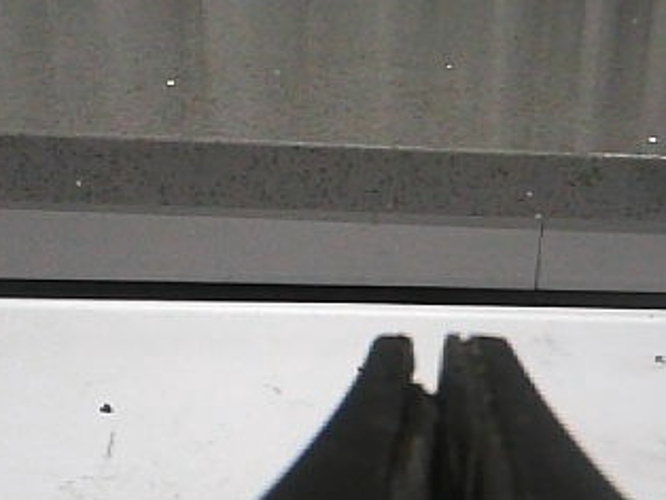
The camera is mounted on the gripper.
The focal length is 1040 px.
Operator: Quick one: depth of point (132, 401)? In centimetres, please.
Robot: Roughly 51.0 centimetres.
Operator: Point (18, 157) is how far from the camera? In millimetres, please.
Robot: Its depth is about 578 millimetres.
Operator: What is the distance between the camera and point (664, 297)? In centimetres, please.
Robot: It's 61.1 centimetres away.
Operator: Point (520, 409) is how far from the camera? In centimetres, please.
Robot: It's 10.2 centimetres away.
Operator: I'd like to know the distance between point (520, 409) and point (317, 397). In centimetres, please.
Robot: About 41.5 centimetres apart.
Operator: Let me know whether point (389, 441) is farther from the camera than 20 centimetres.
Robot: No
